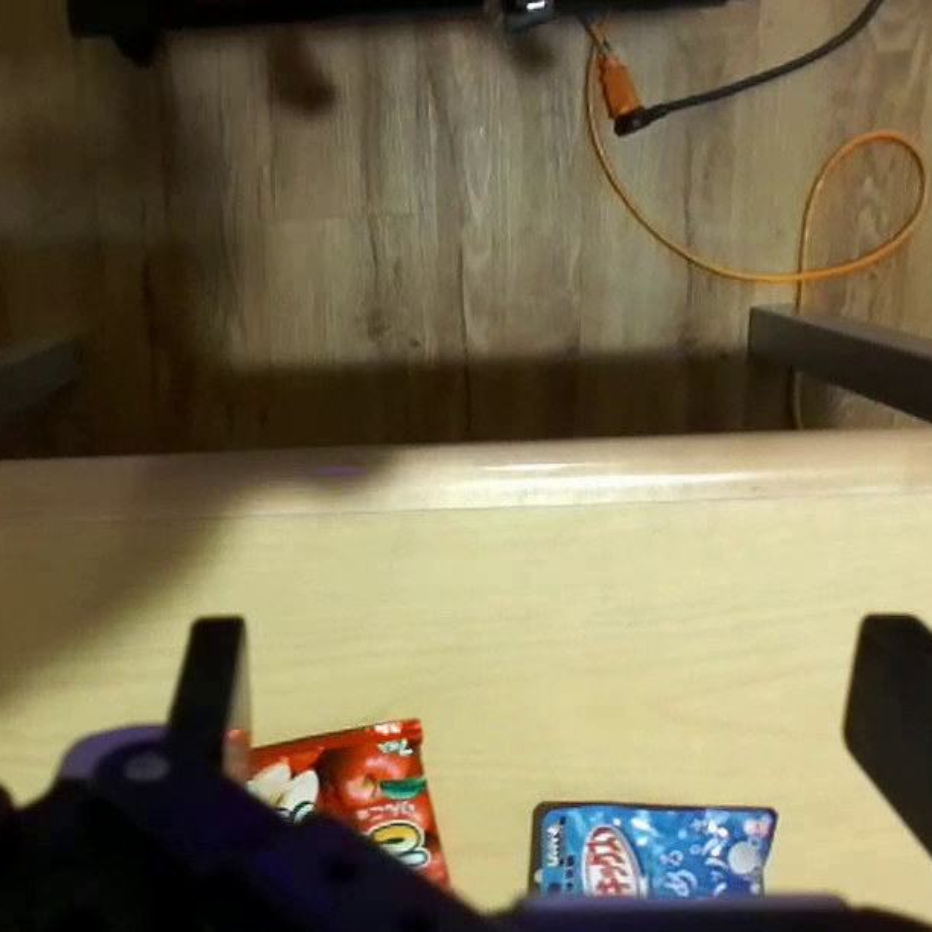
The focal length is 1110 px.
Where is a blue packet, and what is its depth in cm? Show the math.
Position in the image: (616, 849)
Edge pixels: (533, 847), (767, 855)
Size in the image = sqrt((767 - 533)^2 + (855 - 847)^2) = 234 px
Real size ≈ 11.8 cm
Depth = focal length * real size / size in the image = 1110 * 11.8 / 234 = 56.0 cm
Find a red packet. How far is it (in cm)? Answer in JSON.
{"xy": [345, 773], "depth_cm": 54.4}
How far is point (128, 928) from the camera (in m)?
0.12
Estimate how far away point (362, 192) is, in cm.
118.6
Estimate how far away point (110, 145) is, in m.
1.18
